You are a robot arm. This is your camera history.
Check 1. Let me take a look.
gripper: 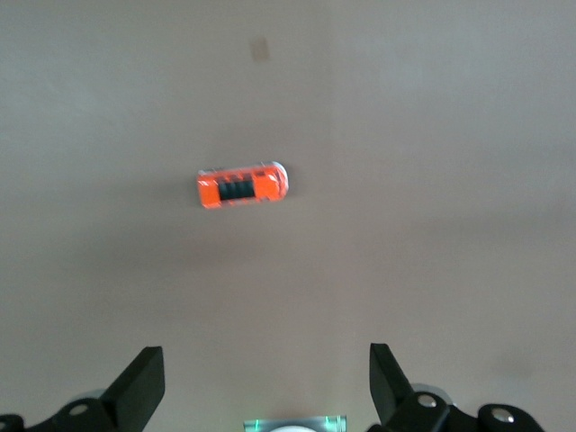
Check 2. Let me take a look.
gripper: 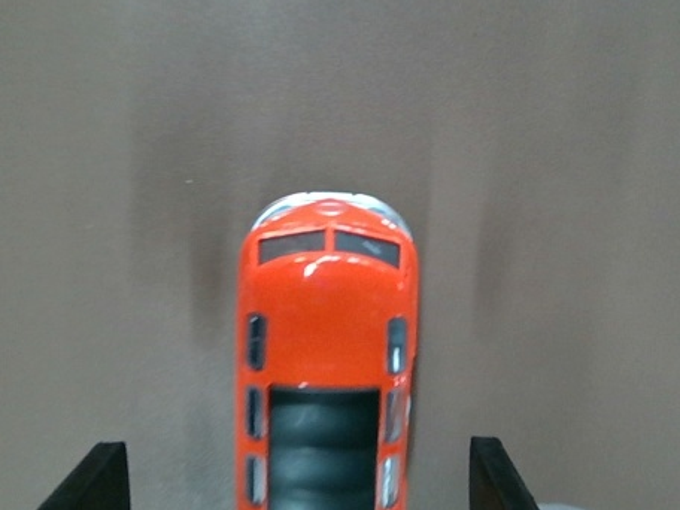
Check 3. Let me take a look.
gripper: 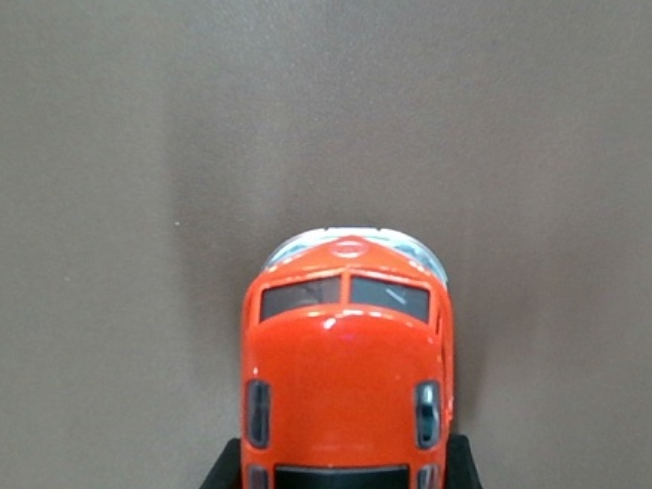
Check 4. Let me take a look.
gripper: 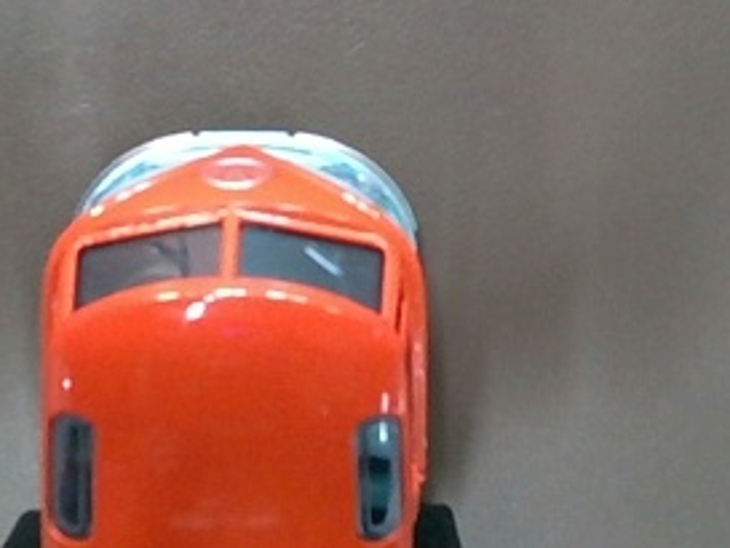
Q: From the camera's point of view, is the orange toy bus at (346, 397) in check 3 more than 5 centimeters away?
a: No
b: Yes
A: b: Yes
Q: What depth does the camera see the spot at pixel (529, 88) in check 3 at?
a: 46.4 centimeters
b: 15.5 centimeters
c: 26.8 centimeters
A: b: 15.5 centimeters
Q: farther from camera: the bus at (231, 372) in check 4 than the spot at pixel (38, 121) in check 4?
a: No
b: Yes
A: a: No
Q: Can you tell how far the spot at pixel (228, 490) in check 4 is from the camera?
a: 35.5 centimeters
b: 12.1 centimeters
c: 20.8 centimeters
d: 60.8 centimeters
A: b: 12.1 centimeters
